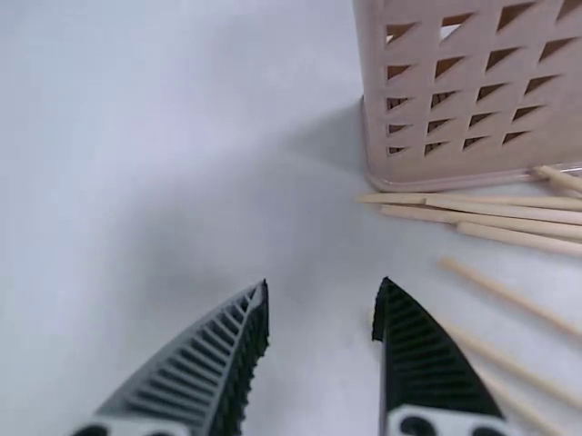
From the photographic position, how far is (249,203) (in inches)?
8.48

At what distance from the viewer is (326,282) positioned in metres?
0.189

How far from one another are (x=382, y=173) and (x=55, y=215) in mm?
188

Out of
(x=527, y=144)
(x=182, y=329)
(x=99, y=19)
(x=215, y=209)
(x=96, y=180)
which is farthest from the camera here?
(x=99, y=19)

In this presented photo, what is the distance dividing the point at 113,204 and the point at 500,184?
20.3cm

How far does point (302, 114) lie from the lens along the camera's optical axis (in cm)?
23.3

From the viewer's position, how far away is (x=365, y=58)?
0.132 m

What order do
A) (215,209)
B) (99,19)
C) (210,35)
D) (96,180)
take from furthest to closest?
(99,19) → (210,35) → (96,180) → (215,209)

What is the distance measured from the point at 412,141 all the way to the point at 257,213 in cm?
8.7

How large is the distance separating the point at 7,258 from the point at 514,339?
0.855 ft

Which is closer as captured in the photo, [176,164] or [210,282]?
[210,282]

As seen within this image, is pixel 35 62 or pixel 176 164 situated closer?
pixel 176 164

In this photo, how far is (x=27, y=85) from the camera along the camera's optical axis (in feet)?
0.975

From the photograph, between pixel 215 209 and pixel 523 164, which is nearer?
pixel 523 164

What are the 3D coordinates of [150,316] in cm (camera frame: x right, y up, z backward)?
(-6.8, -4.8, -20.0)

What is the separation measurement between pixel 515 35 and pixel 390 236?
3.85 inches

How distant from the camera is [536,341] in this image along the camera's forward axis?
0.160 m

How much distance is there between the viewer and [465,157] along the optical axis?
17.3cm

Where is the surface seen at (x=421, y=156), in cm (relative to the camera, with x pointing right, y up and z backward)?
(5.5, 2.6, -17.2)

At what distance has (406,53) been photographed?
122 millimetres

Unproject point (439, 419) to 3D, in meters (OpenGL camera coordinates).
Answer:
(0.027, -0.036, -0.074)

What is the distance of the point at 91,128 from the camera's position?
0.264 m

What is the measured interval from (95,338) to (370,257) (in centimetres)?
13.9
